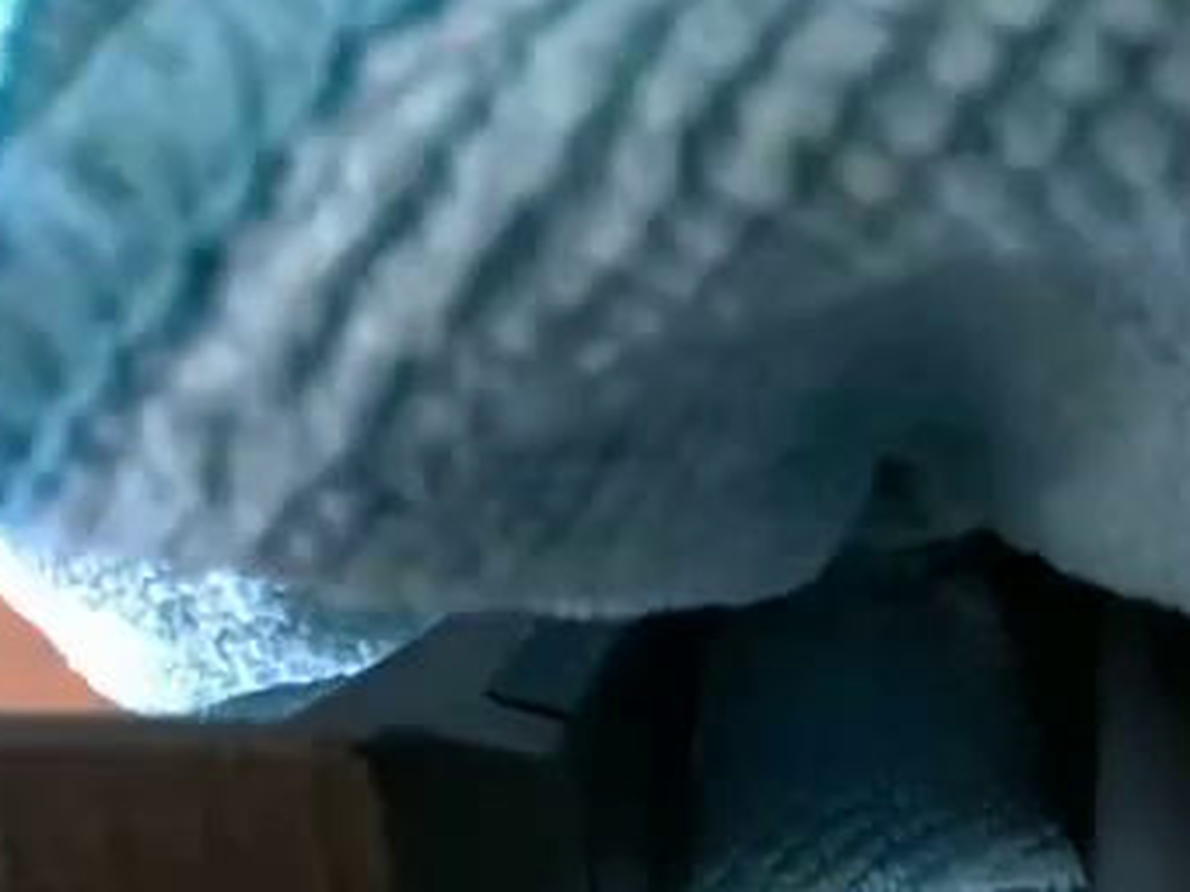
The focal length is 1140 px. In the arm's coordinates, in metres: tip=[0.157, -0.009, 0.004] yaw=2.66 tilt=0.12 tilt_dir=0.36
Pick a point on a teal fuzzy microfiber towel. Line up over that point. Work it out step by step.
Teal fuzzy microfiber towel: pixel (971, 292)
Spot straight below the gripper: (872, 497)
Offset right in the image ≈ 0.004 m
Offset up in the image ≈ 0.039 m
Image right, in the arm's axes = (cos(yaw), sin(yaw)) = (cos(2.66), sin(2.66)) = (-0.886, 0.463)
Image up, in the arm's axes = (-sin(yaw), cos(yaw)) = (-0.463, -0.886)
Move = offset right * image right + offset up * image up = 0.004 * (-0.886, 0.463) + 0.039 * (-0.463, -0.886) = (-0.022, -0.033) m
New position = tip + move = (0.157, -0.009) + (-0.022, -0.033) = (0.135, -0.042) m
Distance to move = sqrt((-0.022)^2 + (-0.033)^2) = 0.040 m
Lined up before moving (within 0.02 m)? 0.040 >= 0.02, so no
